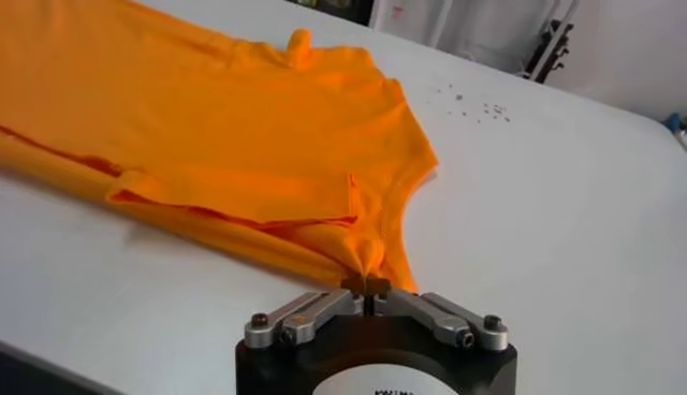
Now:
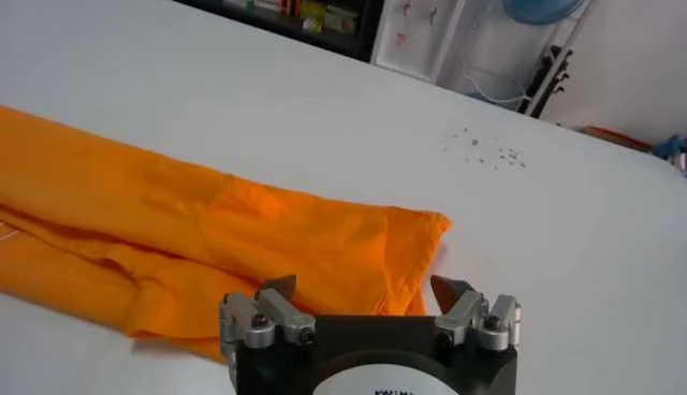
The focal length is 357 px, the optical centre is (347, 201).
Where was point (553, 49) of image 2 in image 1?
[553, 24]
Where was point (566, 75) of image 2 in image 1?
[565, 51]
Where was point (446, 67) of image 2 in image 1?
[444, 40]
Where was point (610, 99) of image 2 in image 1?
[610, 76]
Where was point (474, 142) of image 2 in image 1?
[459, 97]
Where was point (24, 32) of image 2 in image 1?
out of view
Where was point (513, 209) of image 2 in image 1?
[493, 159]
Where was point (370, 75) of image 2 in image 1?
[356, 33]
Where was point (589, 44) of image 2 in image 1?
[591, 19]
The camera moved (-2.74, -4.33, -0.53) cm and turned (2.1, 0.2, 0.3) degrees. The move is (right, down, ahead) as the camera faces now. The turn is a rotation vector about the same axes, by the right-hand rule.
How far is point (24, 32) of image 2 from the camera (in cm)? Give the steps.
Match in image 1: out of view, so can't triangulate
Depth by eye ≈ 47.1 cm
